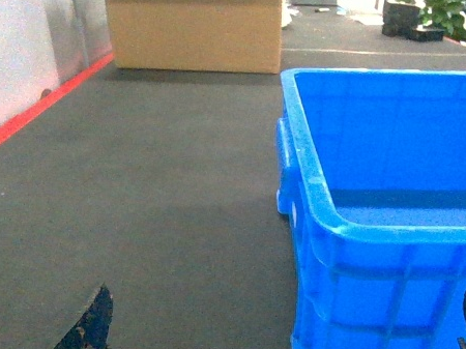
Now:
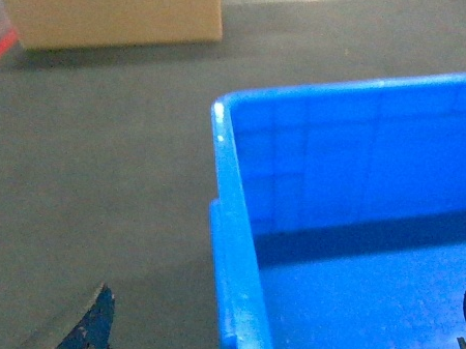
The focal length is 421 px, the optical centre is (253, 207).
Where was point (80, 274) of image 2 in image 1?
[161, 201]
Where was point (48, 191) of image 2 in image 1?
[136, 153]
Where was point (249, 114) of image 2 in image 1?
[307, 82]
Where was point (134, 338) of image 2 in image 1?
[201, 238]
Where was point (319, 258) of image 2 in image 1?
[347, 206]
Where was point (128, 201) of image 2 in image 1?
[199, 164]
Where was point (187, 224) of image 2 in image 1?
[245, 180]
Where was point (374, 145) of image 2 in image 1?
[396, 119]
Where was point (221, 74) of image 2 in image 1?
[276, 95]
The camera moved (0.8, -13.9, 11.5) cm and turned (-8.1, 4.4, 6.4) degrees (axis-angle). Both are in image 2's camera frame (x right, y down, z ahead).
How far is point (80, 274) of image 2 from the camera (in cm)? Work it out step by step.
Match in image 1: (161, 201)
Lens distortion: small
Corrected for the turn = (161, 201) rotated by (8.1, -4.4, -6.4) degrees = (122, 153)
Parallax in y = 153 − 274 = -121 px
Pixels from centre = 153 − 207 = -54 px
Depth = (focal length × move down − pixels from centre × move ahead) ÷ parallax = (421 × (-13.9) − (-54) × 11.5) ÷ (-121) = (-5851.9 − (-621)) ÷ (-121) = -5230.9 ÷ (-121) = 43.2 cm
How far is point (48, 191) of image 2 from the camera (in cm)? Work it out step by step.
Match in image 1: (136, 153)
Lens distortion: small
Corrected for the turn = (136, 153) rotated by (8.1, -4.4, -6.4) degrees = (88, 105)
Parallax in y = 105 − 191 = -86 px
Pixels from centre = 105 − 207 = -102 px
Depth = (focal length × move down − pixels from centre × move ahead) ÷ parallax = (421 × (-13.9) − (-102) × 11.5) ÷ (-86) = (-5851.9 − (-1173)) ÷ (-86) = -4678.9 ÷ (-86) = 54.4 cm
